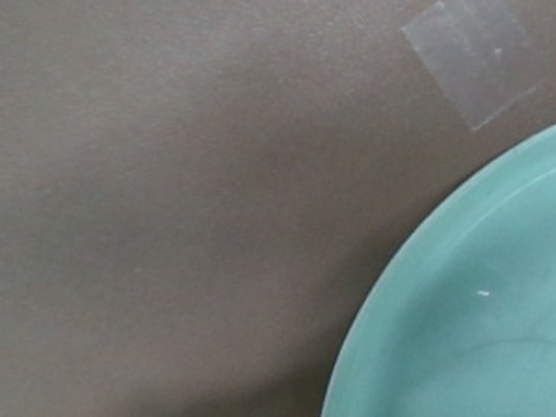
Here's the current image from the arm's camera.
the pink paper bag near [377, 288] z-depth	not in frame
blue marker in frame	false
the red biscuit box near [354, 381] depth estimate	not in the image
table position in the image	[86, 120]
